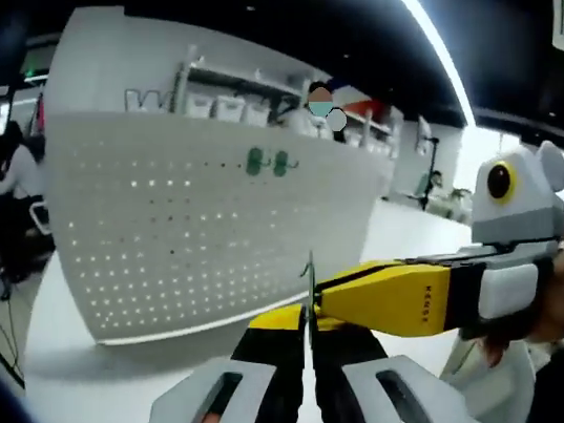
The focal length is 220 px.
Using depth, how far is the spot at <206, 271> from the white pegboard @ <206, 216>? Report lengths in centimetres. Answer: About 9.5 cm
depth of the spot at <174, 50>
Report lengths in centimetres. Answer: About 194.2 cm
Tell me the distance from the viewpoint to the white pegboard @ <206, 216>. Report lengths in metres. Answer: About 0.322 m
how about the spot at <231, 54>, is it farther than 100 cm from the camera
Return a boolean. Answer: True
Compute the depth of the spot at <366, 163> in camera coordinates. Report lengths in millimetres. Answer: About 521 mm
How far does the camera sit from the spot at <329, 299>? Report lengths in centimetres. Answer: About 7.6 cm
